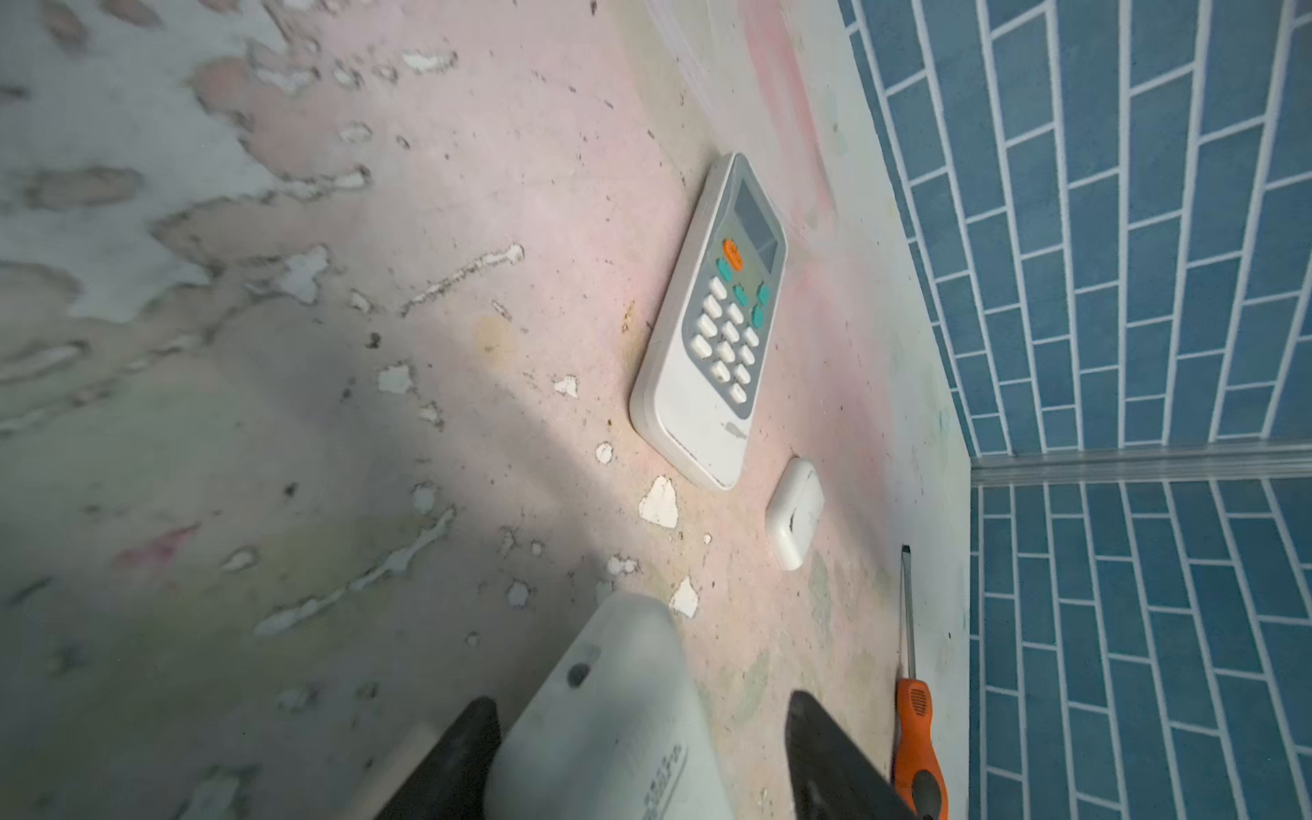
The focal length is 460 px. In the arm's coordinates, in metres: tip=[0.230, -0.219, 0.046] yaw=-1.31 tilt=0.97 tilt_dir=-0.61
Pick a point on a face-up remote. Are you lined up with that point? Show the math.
Face-up remote: at (704, 363)
Where the gripper would land if lowered vertically: (634, 714)
Gap right in the image ~ 0.063 m
Gap up in the image ~ 0.085 m
Image right, in the arm's axes = (cos(yaw), sin(yaw)) = (cos(-1.31), sin(-1.31)) = (0.258, -0.966)
Image up, in the arm's axes = (-sin(yaw), cos(yaw)) = (0.966, 0.258)
Move = gap right * image right + gap up * image up = 0.063 * (0.258, -0.966) + 0.085 * (0.966, 0.258) = (0.098, -0.039) m
Target = tip + move = (0.230, -0.219) + (0.098, -0.039) = (0.328, -0.258) m
Length of the move = sqrt(0.098**2 + (-0.039)**2) = 0.105 m
Lined up (within 0.02 m)? 0.105 >= 0.02, so no
